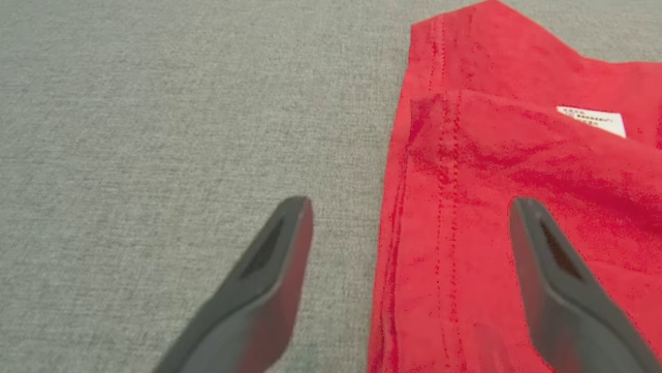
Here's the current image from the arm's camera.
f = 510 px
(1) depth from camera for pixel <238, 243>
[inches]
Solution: About 6.5 in
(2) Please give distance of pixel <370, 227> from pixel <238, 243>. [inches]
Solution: About 1.7 in
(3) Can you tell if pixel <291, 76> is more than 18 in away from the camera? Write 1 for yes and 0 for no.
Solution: 0
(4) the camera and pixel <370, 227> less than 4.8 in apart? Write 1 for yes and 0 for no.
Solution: 0
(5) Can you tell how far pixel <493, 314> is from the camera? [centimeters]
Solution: About 13.2 cm
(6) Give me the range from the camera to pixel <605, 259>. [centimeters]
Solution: About 14.2 cm
